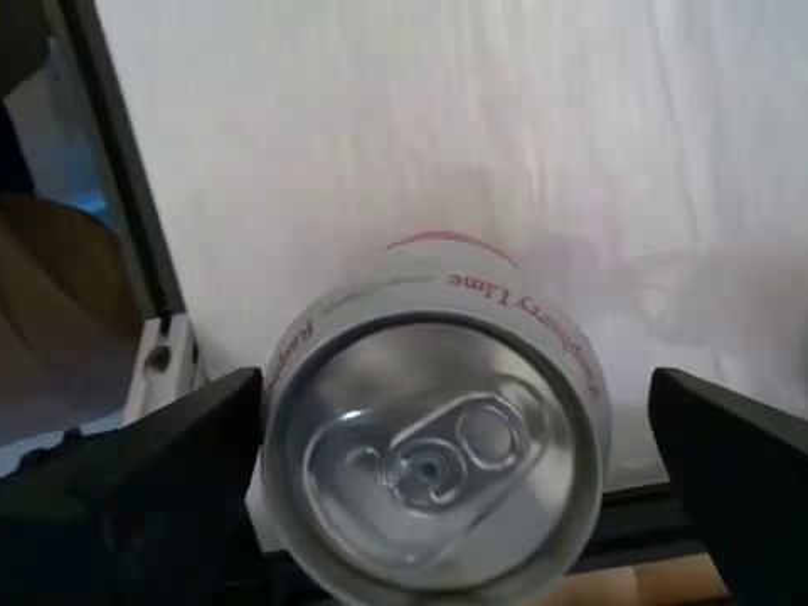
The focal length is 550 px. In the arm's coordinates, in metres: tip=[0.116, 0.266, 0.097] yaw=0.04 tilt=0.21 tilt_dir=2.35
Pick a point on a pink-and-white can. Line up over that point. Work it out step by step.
Pink-and-white can: pixel (440, 446)
Going straight down, the gripper lands at: (465, 394)
Error right in the picture ≈ -0.003 m
Error up in the picture ≈ 0.000 m
Picture right, in the arm's axes = (cos(yaw), sin(yaw)) = (cos(0.04), sin(0.04)) = (0.999, 0.040)
Picture up, in the arm's axes = (-sin(yaw), cos(yaw)) = (-0.040, 0.999)
Move = error right × picture right + error up × picture up = -0.003 × (0.999, 0.040) + 0.000 × (-0.040, 0.999) = (-0.003, 0.000) m
New position = tip + move = (0.116, 0.266) + (-0.003, 0.000) = (0.113, 0.266) m
Length of the move = √((-0.003)² + 0.000²) = 0.003 m
Already lined up (within 0.02 m)? 0.003 < 0.02, so yes
